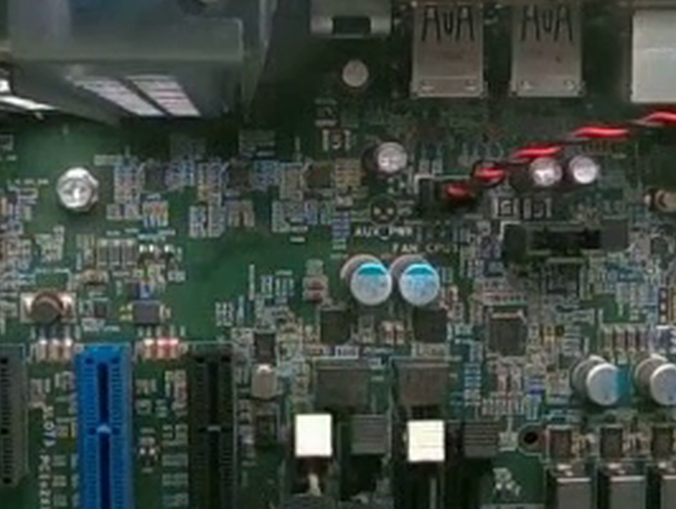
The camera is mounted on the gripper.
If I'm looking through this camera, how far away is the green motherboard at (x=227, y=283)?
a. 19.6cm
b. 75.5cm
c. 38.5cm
a

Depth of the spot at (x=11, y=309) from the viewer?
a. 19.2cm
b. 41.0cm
a

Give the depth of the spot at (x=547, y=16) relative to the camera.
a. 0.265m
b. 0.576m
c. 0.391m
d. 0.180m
d

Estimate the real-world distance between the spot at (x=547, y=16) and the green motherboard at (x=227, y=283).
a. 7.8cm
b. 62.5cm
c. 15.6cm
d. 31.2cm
a

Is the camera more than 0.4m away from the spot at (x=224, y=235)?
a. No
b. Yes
a

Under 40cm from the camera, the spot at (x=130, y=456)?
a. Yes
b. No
a

